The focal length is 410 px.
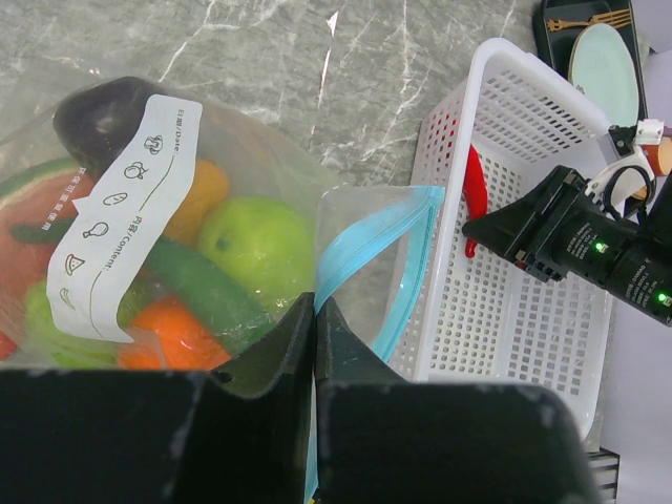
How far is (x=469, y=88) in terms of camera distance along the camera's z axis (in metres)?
0.328

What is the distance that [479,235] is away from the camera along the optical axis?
42.2 centimetres

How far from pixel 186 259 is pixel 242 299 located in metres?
0.038

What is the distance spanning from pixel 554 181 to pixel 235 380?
0.378m

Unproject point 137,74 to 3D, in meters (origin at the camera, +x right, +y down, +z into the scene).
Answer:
(-0.145, -0.133, 0.299)

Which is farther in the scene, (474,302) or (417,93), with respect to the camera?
(474,302)

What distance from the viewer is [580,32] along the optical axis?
57.9 centimetres

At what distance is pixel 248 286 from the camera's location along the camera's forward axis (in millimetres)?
240

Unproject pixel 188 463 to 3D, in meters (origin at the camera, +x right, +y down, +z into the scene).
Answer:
(-0.012, 0.017, 0.033)

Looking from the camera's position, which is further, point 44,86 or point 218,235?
point 44,86

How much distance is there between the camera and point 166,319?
22.1 centimetres

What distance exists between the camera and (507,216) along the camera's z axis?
395 millimetres

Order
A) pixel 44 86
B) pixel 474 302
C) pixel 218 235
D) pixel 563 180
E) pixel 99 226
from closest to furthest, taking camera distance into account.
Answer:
pixel 99 226, pixel 218 235, pixel 44 86, pixel 563 180, pixel 474 302

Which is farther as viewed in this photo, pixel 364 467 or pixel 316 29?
pixel 316 29

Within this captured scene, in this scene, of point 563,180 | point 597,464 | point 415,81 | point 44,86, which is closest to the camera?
point 44,86

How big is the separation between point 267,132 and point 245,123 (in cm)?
2.1

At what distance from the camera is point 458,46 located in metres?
0.464

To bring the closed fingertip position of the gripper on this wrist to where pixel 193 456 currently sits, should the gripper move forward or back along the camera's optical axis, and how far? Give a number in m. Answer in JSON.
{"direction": "back", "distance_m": 0.116}

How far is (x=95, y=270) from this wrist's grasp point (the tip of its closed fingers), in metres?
0.122

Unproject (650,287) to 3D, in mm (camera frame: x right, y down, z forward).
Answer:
(232, 24, 298)

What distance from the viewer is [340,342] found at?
0.319 feet

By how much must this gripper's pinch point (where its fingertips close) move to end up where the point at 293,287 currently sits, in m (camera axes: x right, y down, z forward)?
(-0.020, 0.003, 0.107)

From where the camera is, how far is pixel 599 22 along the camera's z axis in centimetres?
59.8

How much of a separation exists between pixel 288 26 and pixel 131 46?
133 millimetres

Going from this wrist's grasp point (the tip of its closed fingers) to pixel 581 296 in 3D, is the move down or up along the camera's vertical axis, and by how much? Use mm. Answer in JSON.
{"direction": "down", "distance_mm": 30}

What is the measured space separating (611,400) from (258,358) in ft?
2.655

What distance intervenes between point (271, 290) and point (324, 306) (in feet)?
0.409
